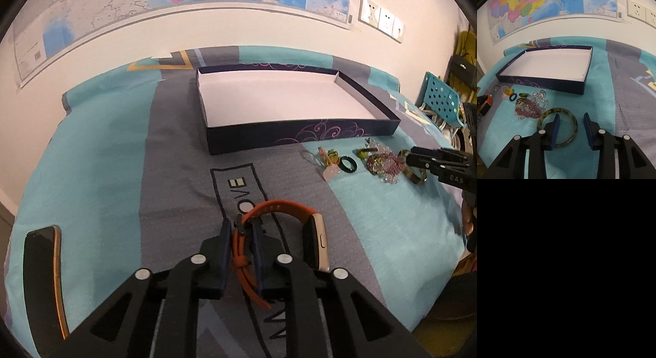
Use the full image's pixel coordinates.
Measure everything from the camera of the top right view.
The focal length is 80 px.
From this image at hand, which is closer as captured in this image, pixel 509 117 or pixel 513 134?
pixel 513 134

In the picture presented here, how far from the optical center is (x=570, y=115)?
124mm

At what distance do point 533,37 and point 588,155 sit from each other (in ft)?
1.719

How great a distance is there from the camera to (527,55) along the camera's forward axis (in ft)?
1.095

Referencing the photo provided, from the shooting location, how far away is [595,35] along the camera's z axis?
0.954 feet

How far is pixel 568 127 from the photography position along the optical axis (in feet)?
0.379

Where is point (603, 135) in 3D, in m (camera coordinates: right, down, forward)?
(0.034, 0.042, 0.065)

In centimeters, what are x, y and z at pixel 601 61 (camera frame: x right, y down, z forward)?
(10.4, -8.7, 22.6)

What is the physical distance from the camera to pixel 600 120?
114 millimetres

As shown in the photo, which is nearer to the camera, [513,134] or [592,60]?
[513,134]

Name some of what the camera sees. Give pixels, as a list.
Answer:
- dark ring [513, 97]
- mottled green bangle [575, 124]
- map [529, 13]

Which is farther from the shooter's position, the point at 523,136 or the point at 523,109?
the point at 523,109

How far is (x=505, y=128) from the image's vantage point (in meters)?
0.120

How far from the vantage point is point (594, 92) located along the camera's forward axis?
0.503ft

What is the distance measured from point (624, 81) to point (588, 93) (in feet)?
0.316

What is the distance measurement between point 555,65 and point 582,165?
0.773 feet

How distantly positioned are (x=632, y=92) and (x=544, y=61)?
0.870 feet

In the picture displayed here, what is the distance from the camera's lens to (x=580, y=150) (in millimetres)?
89
